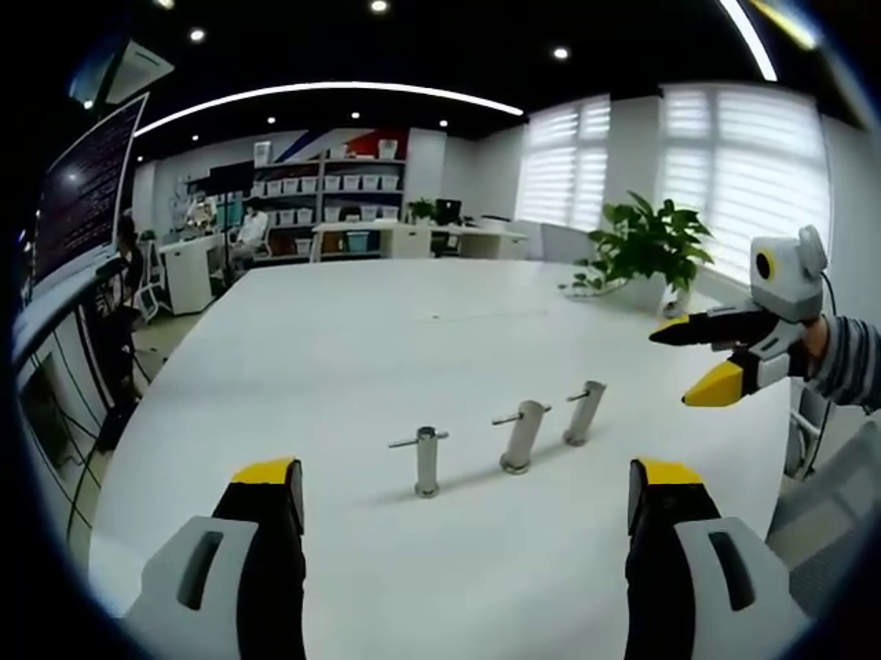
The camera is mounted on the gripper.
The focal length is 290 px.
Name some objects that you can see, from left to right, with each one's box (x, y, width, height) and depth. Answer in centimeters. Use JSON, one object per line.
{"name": "white desk", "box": [91, 260, 698, 400], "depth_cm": 26.5}
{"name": "white storage bin", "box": [282, 177, 17, 18], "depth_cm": 385.0}
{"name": "white storage bin", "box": [296, 208, 18, 18], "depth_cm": 412.6}
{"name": "white storage bin", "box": [323, 175, 18, 16], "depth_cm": 411.0}
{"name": "white storage bin", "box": [323, 206, 18, 17], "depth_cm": 429.8}
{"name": "white storage bin", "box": [362, 175, 18, 16], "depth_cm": 433.7}
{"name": "white storage bin", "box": [379, 139, 19, 21], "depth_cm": 423.6}
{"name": "white storage bin", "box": [380, 206, 19, 14], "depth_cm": 462.5}
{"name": "green potted plant", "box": [407, 198, 28, 26], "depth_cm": 316.3}
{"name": "black computer monitor", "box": [435, 199, 28, 27], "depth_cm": 355.0}
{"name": "white window blind", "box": [516, 96, 94, 135], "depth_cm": 320.7}
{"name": "green potted plant", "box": [570, 191, 143, 121], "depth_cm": 69.1}

